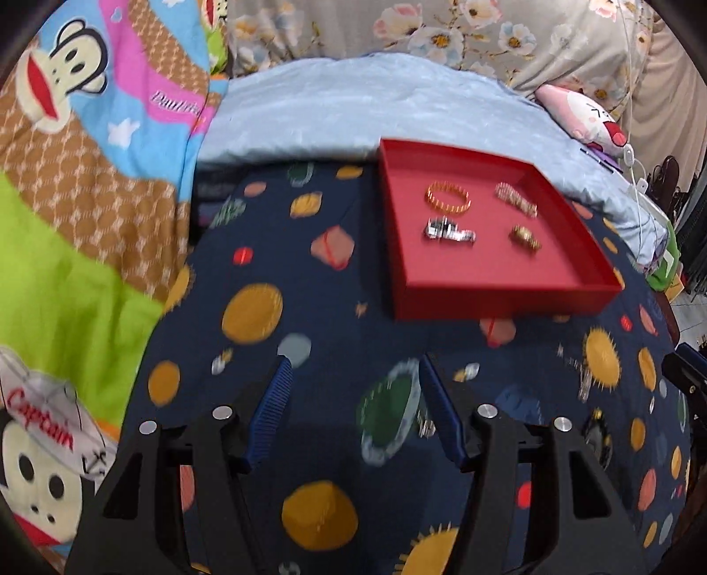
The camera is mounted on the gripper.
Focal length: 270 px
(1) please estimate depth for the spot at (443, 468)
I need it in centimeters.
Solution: 14.1
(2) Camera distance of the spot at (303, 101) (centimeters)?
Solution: 43.3
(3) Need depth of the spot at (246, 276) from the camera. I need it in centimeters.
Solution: 23.0
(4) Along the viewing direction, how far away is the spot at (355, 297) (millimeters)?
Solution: 219
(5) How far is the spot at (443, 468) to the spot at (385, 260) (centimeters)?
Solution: 17.7
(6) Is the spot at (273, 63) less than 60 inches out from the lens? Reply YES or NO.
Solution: YES
